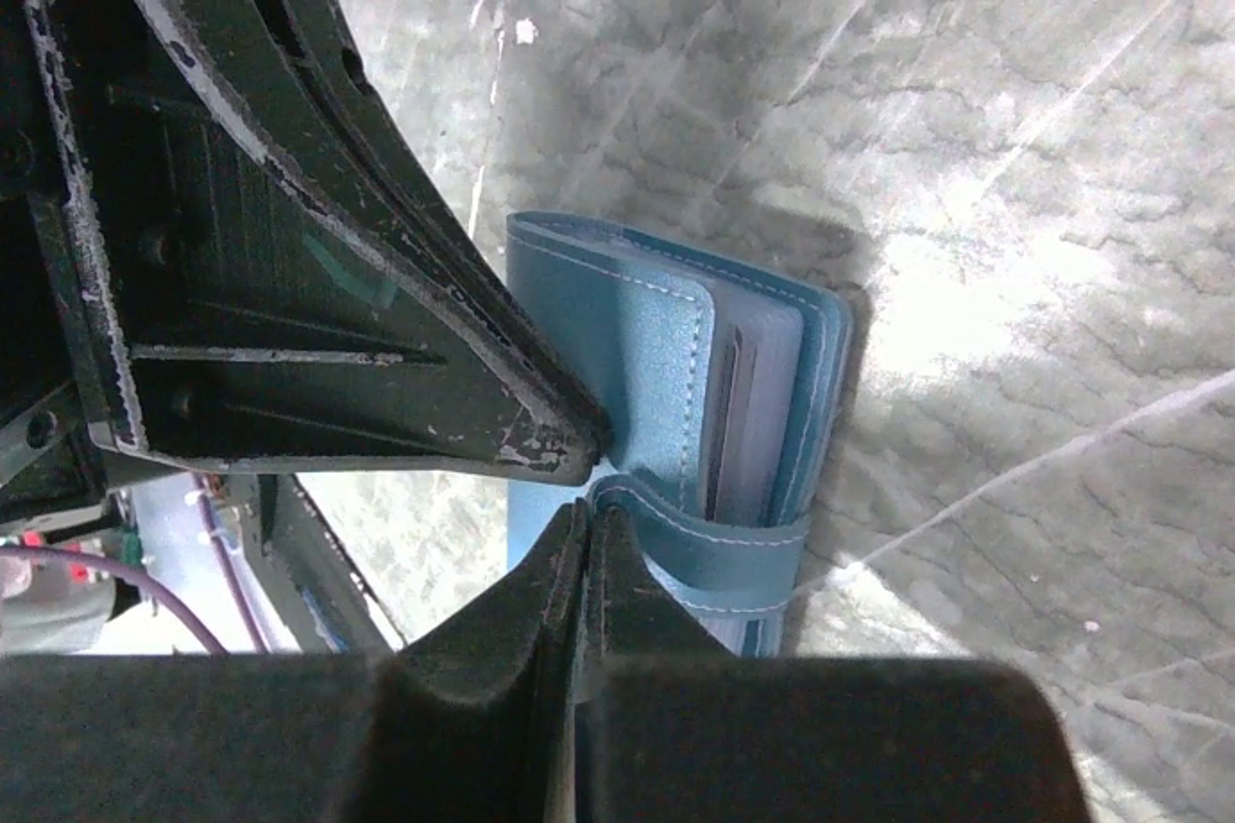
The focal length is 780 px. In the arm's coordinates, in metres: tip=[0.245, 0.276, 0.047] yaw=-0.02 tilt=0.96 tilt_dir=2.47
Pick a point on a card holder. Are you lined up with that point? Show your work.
Card holder: pixel (605, 281)
Going straight down, the gripper lands at: (716, 475)
Offset right in the picture ≈ -0.006 m
Offset up in the picture ≈ 0.045 m
Picture right, in the arm's axes = (cos(yaw), sin(yaw)) = (cos(-0.02), sin(-0.02)) = (1.000, -0.020)
Picture up, in the arm's axes = (-sin(yaw), cos(yaw)) = (0.020, 1.000)
Move = offset right × picture right + offset up × picture up = -0.006 × (1.000, -0.020) + 0.045 × (0.020, 1.000) = (-0.005, 0.045) m
New position = tip + move = (0.245, 0.276) + (-0.005, 0.045) = (0.240, 0.321) m
Distance to move = √((-0.005)² + 0.045²) = 0.045 m
Lined up (within 0.02 m)? 0.045 ≥ 0.02, so no
